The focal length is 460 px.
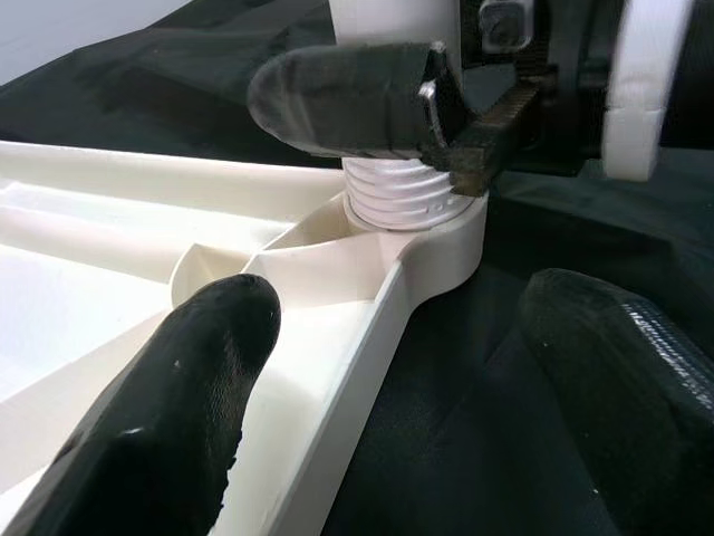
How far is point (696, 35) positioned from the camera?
0.089 meters

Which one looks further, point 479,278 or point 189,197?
point 189,197

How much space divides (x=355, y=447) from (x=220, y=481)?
7.2 cm

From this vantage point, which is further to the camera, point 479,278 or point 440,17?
point 479,278

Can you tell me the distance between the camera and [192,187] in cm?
23.0

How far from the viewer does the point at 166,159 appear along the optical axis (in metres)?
0.222

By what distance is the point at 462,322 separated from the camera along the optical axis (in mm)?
162

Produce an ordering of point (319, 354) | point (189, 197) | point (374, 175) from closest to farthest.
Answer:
point (374, 175), point (319, 354), point (189, 197)

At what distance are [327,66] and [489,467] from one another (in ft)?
0.372

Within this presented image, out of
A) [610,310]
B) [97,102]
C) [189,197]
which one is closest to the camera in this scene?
[610,310]

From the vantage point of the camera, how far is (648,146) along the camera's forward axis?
3.91 inches

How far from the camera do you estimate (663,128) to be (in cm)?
10.3

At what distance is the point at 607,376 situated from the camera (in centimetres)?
6.8

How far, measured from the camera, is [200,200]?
236mm

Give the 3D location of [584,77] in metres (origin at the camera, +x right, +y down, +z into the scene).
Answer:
(0.051, -0.044, 0.102)

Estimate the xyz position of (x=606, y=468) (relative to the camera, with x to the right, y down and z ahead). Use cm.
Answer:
(3.9, 3.1, 7.1)

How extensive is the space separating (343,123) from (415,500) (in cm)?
10.2

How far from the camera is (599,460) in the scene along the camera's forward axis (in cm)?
7.2

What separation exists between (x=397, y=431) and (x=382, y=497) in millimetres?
20

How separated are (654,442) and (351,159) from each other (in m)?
0.103

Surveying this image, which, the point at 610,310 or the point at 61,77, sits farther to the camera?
the point at 61,77

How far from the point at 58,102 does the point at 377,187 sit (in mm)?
388

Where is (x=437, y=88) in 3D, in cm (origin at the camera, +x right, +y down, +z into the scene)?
(1.5, -3.5, 8.7)
